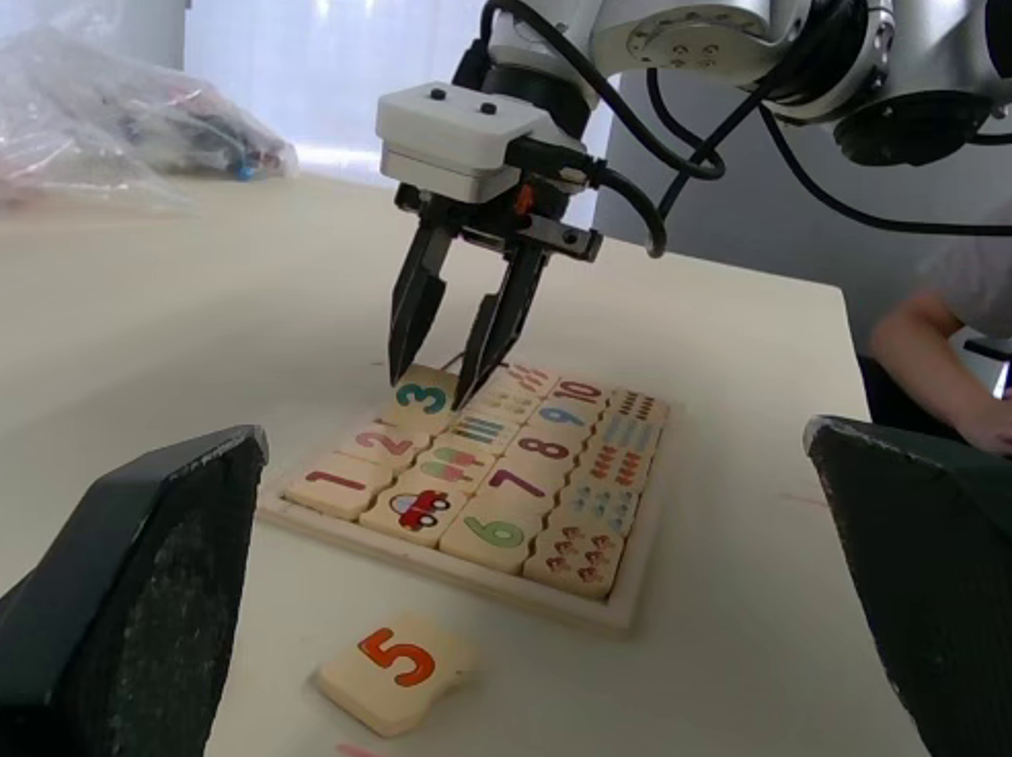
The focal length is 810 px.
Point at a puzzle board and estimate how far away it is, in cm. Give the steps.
Pixel: (520, 497)
Edge pixels: (351, 429), (659, 523)
Span in pixels = √((659 − 351)² + (523 − 429)²) = 322 px
True span ≈ 12.4 cm
Distance from the camera = focal length × true span ÷ span in pixels = 810 × 12.4 ÷ 322 = 31.2 cm
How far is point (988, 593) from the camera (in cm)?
6.9
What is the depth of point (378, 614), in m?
0.228
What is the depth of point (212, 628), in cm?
8.3
